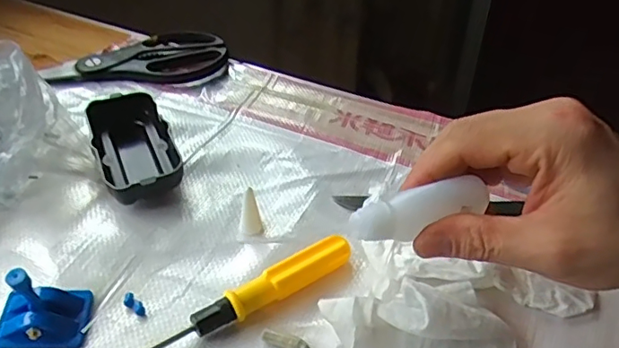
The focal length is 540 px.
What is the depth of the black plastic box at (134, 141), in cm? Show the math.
Edges: (116, 96), (152, 195)
Physical size ≈ 7.7 cm
Size in pixels = sqrt((152 - 116)^2 + (195 - 96)^2) = 105 px
Distance from the camera = focal length * physical size / size in pixels = 540 * 7.7 / 105 = 39.6 cm
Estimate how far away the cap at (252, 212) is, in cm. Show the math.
Edges: (247, 187), (257, 235)
Physical size ≈ 3.1 cm
Size in pixels = sqrt((257 - 247)^2 + (235 - 187)^2) = 49 px
Distance from the camera = focal length * physical size / size in pixels = 540 * 3.1 / 49 = 34.2 cm
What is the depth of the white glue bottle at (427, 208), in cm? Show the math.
Edges: (349, 231), (489, 193)
Physical size ≈ 6.7 cm
Size in pixels = sqrt((489 - 349)^2 + (231 - 193)^2) = 145 px
Distance from the camera = focal length * physical size / size in pixels = 540 * 6.7 / 145 = 25.0 cm
